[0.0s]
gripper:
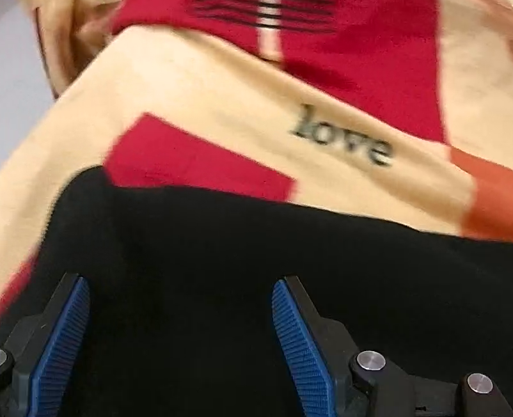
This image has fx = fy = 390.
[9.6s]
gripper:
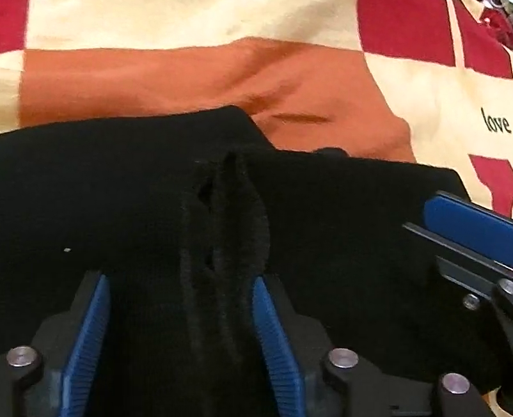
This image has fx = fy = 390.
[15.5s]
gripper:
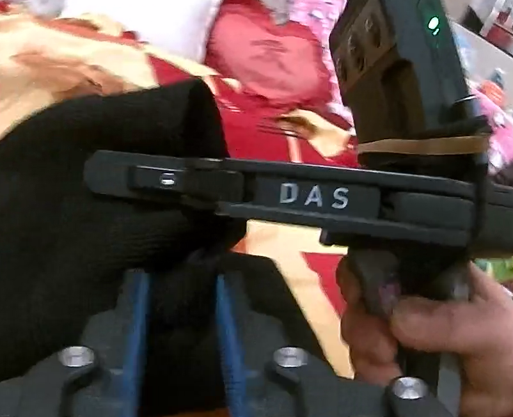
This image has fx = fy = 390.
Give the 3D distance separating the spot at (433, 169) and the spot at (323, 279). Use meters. Roughly 0.325 m.
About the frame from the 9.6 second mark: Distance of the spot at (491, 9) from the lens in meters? Roughly 0.615 m.
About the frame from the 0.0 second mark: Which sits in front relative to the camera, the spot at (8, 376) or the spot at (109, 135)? The spot at (8, 376).
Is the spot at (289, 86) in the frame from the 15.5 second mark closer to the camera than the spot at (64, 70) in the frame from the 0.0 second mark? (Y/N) N.
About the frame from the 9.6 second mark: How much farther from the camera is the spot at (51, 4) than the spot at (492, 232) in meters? Roughly 0.045 m.
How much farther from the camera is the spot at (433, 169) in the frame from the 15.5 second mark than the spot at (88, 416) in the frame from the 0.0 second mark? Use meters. 0.029 m.
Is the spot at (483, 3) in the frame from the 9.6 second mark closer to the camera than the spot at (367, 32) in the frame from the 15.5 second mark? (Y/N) N.
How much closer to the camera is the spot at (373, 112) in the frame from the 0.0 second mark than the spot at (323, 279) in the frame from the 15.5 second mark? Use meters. 0.214 m.
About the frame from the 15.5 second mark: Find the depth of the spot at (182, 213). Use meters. Roughly 0.132 m.
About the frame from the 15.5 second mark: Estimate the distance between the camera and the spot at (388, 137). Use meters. Roughly 0.140 m.
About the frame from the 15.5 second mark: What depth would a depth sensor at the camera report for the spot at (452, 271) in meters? Roughly 0.131 m.
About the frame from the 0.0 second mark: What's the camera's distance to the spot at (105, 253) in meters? Roughly 0.124 m.
